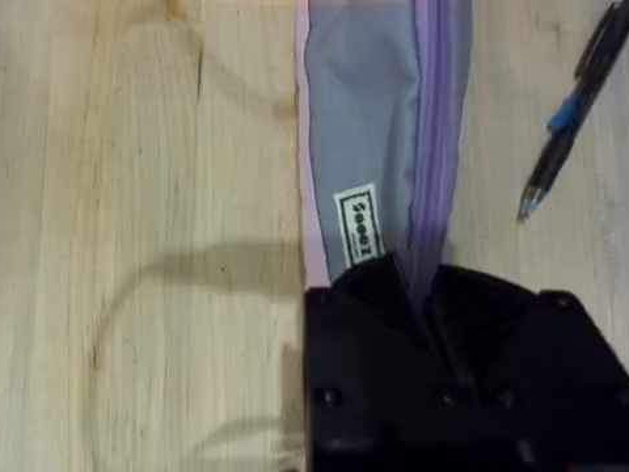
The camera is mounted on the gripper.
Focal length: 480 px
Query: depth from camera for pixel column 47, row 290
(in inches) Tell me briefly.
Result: Pixel column 47, row 290 is at a depth of 10.6 in.
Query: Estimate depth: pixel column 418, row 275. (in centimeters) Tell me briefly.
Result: In this image, the depth of pixel column 418, row 275 is roughly 18.1 cm.
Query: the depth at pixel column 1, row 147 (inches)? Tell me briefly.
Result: The range from the camera to pixel column 1, row 147 is 11.1 in.
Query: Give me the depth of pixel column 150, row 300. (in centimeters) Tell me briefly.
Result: Looking through the camera, pixel column 150, row 300 is about 26.8 cm away.
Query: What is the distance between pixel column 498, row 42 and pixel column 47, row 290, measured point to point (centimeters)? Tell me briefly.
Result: Measured point to point, pixel column 498, row 42 and pixel column 47, row 290 are 30.0 cm apart.
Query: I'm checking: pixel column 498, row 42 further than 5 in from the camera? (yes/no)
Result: yes
